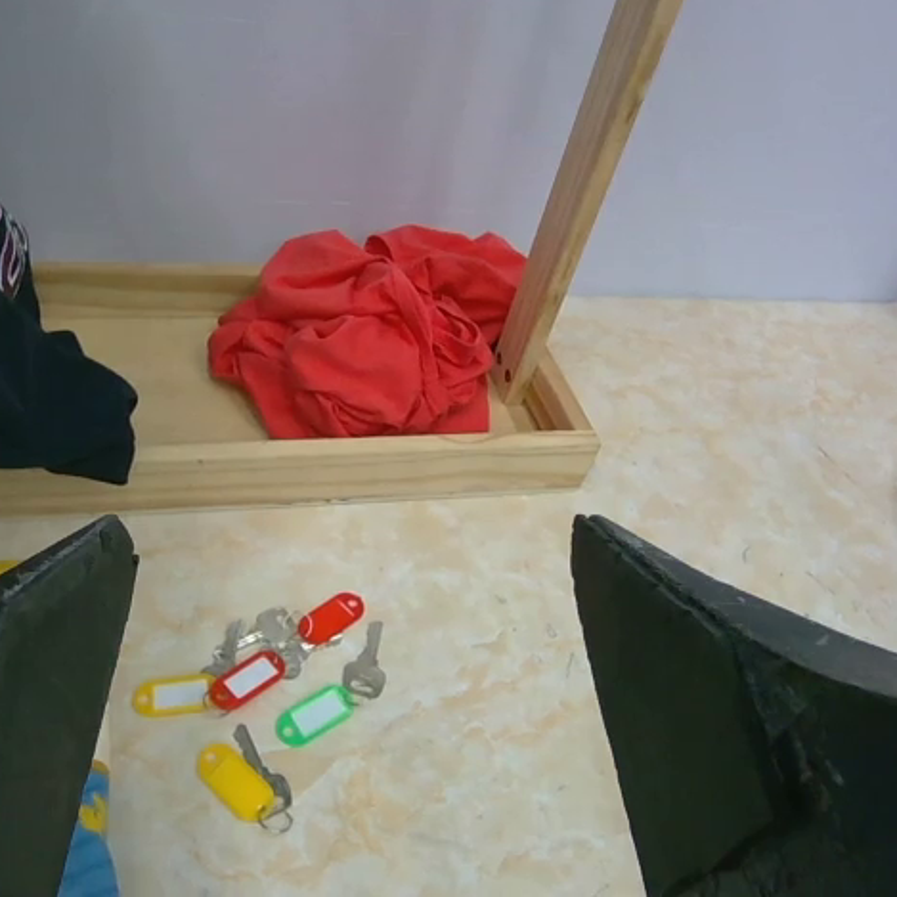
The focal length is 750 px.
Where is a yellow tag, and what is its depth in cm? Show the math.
Location: (226, 773)
Endpoints: (203, 751), (265, 813)
Size in pixels = √((265 - 203)² + (813 - 751)²) = 88 px
Real size ≈ 4.7 cm
Depth = focal length × real size / size in pixels = 750 × 4.7 / 88 = 40.1 cm
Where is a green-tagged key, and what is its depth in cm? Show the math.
Location: (328, 706)
Endpoints: (279, 738), (349, 694)
Size in pixels = √((349 - 279)² + (738 - 694)²) = 83 px
Real size ≈ 4.7 cm
Depth = focal length × real size / size in pixels = 750 × 4.7 / 83 = 42.5 cm
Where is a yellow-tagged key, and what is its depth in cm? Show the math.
Location: (175, 695)
Endpoints: (132, 701), (208, 691)
Size in pixels = √((208 - 132)² + (701 - 691)²) = 77 px
Real size ≈ 4.2 cm
Depth = focal length × real size / size in pixels = 750 × 4.2 / 77 = 40.9 cm
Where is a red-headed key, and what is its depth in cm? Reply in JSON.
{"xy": [341, 611], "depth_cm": 47.6}
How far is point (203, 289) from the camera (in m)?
0.65
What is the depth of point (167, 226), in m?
0.67
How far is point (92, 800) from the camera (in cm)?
36.6
